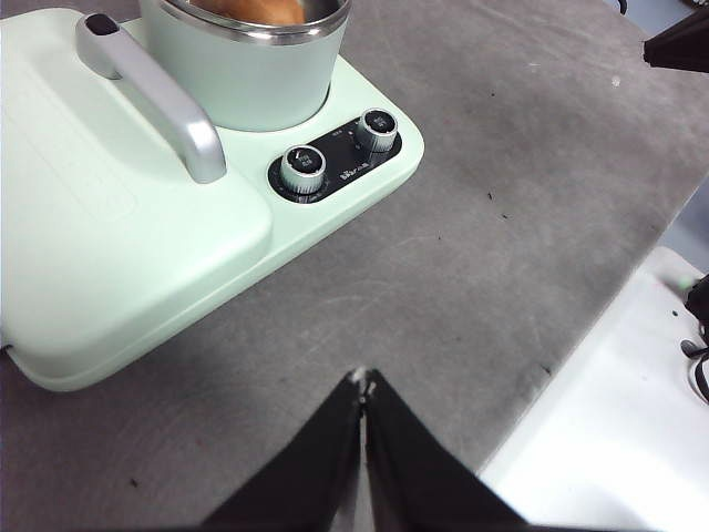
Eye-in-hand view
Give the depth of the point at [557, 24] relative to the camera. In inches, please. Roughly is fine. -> 29 inches
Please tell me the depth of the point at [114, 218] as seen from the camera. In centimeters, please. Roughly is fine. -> 30 centimeters
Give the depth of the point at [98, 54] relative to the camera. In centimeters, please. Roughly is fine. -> 33 centimeters
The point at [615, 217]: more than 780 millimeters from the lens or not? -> no
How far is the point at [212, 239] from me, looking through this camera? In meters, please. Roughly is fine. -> 0.31 meters
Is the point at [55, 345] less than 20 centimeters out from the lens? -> no
